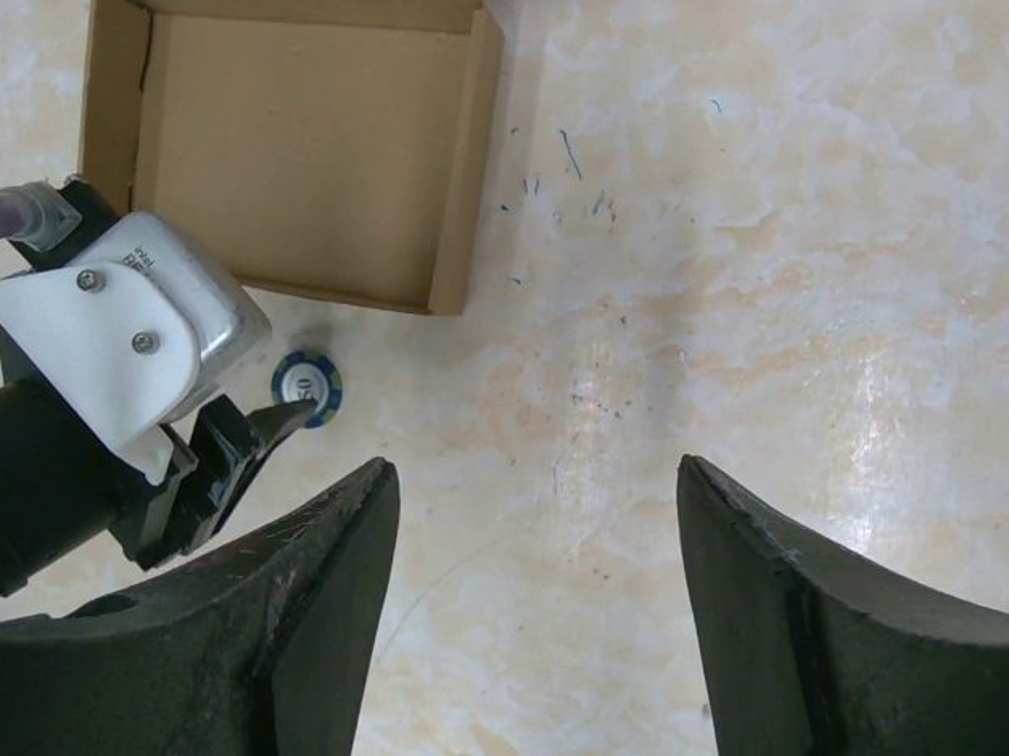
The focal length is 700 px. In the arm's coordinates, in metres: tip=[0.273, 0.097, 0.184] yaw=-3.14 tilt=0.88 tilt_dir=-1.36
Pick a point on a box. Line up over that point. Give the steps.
Box: at (287, 100)
Spot straight below the gripper: (634, 416)
Error right in the image ≈ -0.173 m
Error up in the image ≈ 0.155 m
Image right, in the arm's axes = (cos(yaw), sin(yaw)) = (cos(-3.14), sin(-3.14)) = (-1.000, -0.002)
Image up, in the arm's axes = (-sin(yaw), cos(yaw)) = (0.002, -1.000)
Move = error right * image right + error up * image up = -0.173 * (-1.000, -0.002) + 0.155 * (0.002, -1.000) = (0.173, -0.155) m
Target = tip + move = (0.273, 0.097) + (0.173, -0.155) = (0.446, -0.058) m
Distance to move = sqrt(0.173^2 + (-0.155)^2) = 0.232 m
Lined up already (within 0.02 m)? 0.232 >= 0.02, so no
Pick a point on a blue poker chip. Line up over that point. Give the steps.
Blue poker chip: at (306, 378)
Spot straight below the gripper: (634, 416)
Error right in the image ≈ -0.165 m
Error up in the image ≈ 0.016 m
Image right, in the arm's axes = (cos(yaw), sin(yaw)) = (cos(-3.14), sin(-3.14)) = (-1.000, -0.002)
Image up, in the arm's axes = (-sin(yaw), cos(yaw)) = (0.002, -1.000)
Move = error right * image right + error up * image up = -0.165 * (-1.000, -0.002) + 0.016 * (0.002, -1.000) = (0.165, -0.016) m
Target = tip + move = (0.273, 0.097) + (0.165, -0.016) = (0.438, 0.081) m
Distance to move = sqrt(0.165^2 + (-0.016)^2) = 0.166 m
Lined up already (within 0.02 m)? 0.166 >= 0.02, so no
